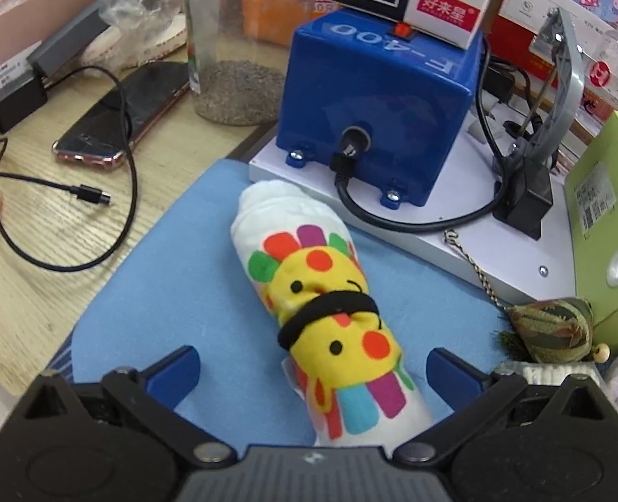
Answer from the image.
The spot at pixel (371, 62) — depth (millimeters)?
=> That's 145 millimeters.
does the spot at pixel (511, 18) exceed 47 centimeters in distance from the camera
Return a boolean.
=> false
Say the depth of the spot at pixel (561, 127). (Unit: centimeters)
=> Depth: 17.0 centimeters.
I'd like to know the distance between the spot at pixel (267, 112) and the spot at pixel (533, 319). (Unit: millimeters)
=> It comes to 226 millimeters.
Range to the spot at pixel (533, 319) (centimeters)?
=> 15.0 centimeters or so.
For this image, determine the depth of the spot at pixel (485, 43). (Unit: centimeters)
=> 22.9 centimeters.
